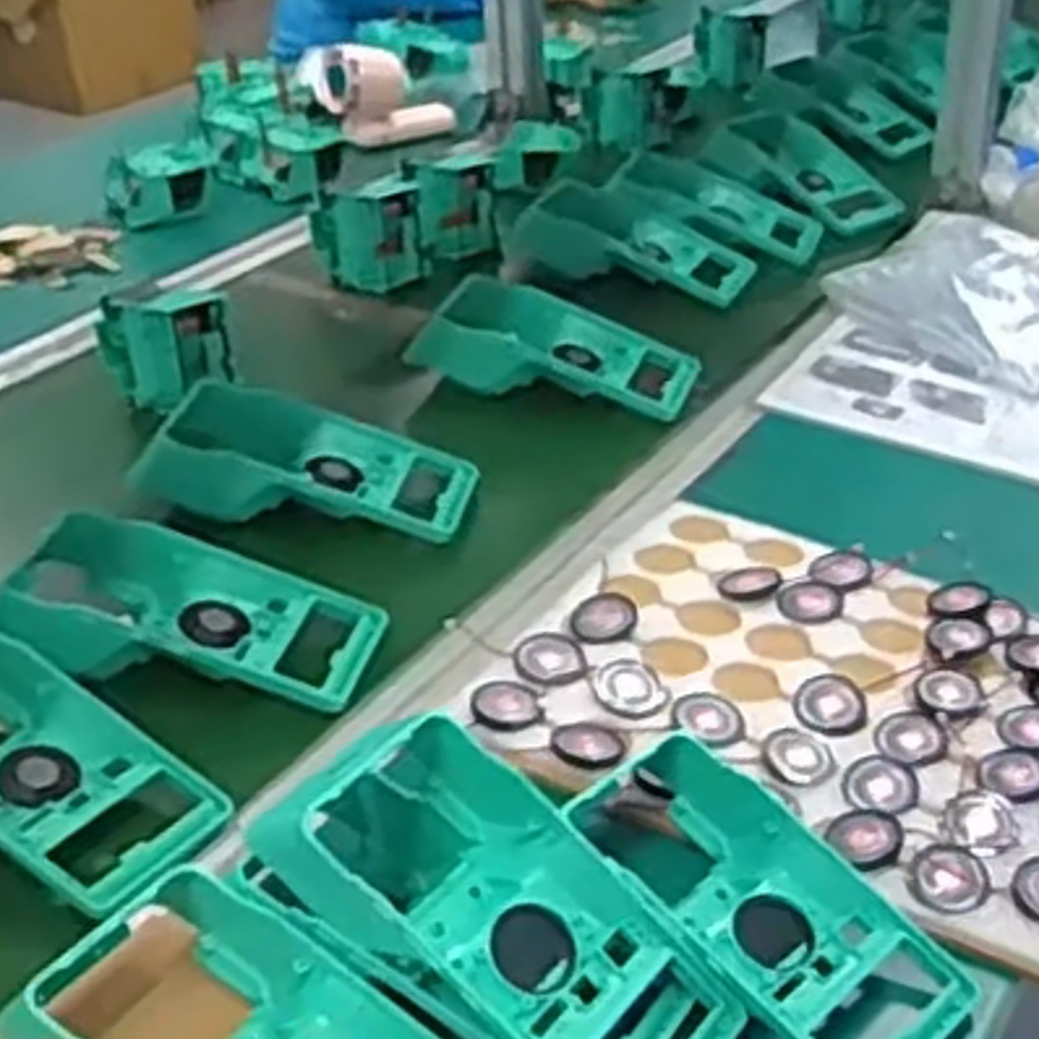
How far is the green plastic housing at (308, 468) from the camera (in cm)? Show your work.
Edge pixels: (151, 435), (474, 505)
Real span ≈ 19.5 cm
Span in pixels = √((474 − 151)² + (505 − 435)²) = 330 px
Focal length ≈ 1490 px
Distance from the camera = focal length × real span ÷ span in pixels = 1490 × 19.5 ÷ 330 = 88.0 cm
